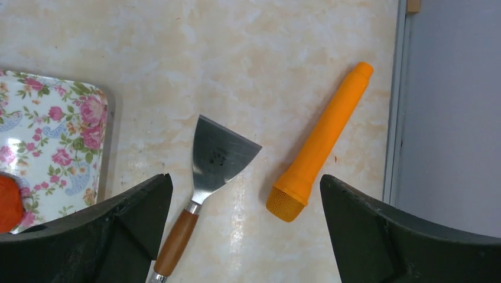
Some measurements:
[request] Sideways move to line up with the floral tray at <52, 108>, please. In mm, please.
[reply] left 218 mm
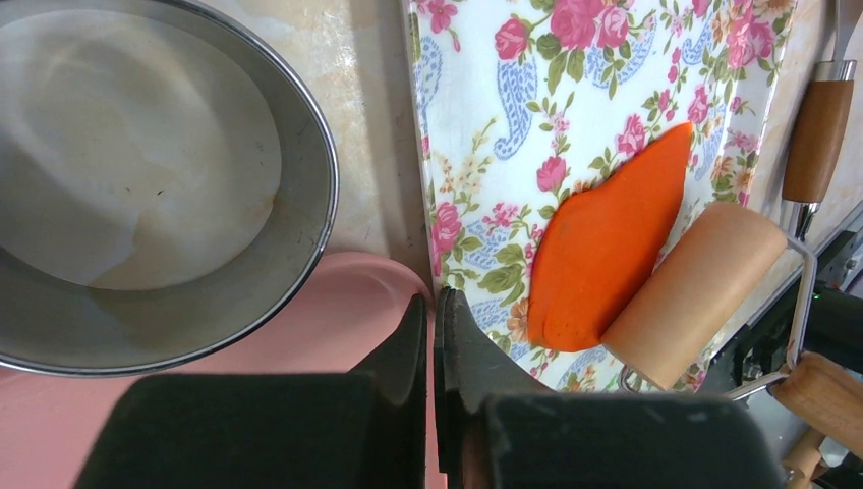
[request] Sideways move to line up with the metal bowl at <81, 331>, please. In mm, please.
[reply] left 80 mm
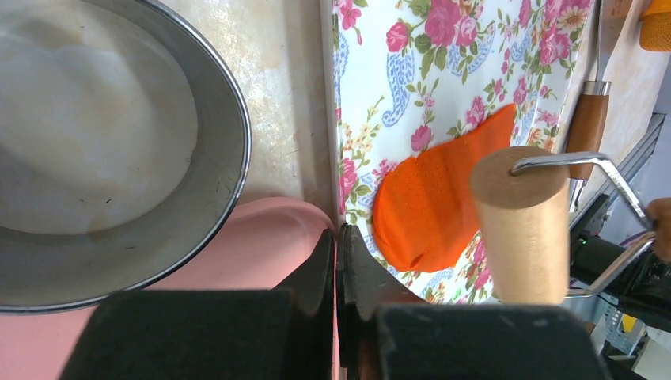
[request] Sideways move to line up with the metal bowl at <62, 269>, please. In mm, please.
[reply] left 78 mm
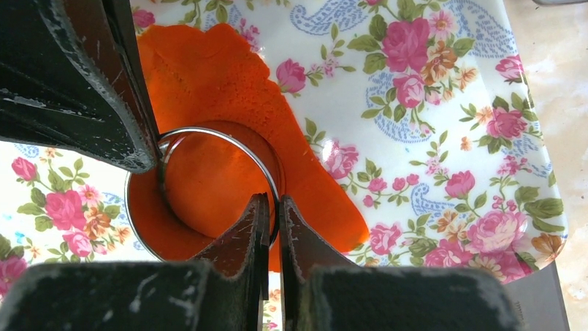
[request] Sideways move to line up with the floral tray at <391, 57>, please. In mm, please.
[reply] right 57 mm
